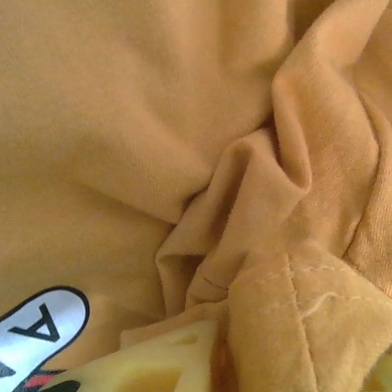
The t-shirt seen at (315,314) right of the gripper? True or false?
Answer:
true
